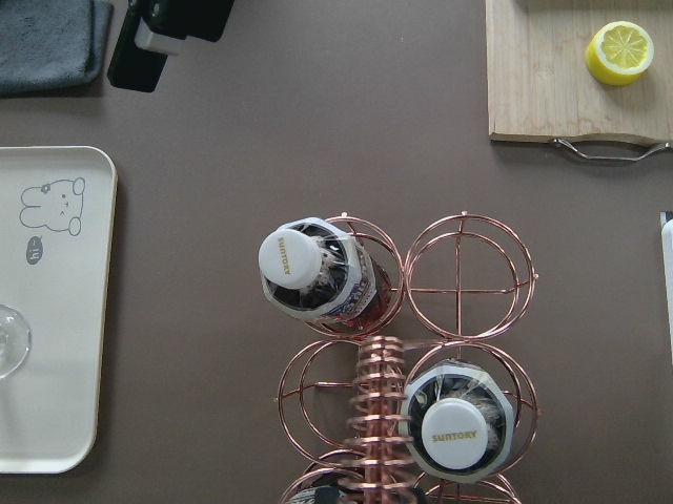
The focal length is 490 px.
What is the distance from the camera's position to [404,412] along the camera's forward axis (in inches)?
12.07

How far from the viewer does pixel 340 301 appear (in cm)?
29.5

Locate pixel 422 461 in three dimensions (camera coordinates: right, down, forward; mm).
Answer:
(52, 125, 296)

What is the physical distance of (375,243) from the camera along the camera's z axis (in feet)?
1.561

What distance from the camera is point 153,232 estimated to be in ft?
1.577

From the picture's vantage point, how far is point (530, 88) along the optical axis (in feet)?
1.643

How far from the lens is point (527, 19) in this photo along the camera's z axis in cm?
51.7

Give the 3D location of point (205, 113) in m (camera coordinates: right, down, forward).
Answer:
(-0.135, -0.146, 0.504)

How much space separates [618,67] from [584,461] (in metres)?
0.380

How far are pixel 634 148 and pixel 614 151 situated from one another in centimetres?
2.1

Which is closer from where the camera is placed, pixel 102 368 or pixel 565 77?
pixel 102 368

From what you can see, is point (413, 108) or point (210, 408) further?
point (413, 108)

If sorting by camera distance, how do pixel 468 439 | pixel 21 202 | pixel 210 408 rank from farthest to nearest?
pixel 21 202 > pixel 210 408 > pixel 468 439

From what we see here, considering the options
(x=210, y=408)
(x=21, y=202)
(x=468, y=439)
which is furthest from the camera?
(x=21, y=202)

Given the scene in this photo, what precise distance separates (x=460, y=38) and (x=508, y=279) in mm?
260

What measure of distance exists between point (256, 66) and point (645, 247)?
43.0 cm

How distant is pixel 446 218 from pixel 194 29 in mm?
329

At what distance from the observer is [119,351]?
1.506ft

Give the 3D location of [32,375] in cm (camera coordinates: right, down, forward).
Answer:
(-28.4, 11.3, 45.5)

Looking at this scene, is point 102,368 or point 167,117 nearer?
point 102,368

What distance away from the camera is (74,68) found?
0.498 m

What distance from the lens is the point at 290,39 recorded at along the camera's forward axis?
1.703 ft

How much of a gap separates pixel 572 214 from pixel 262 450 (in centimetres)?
37.0
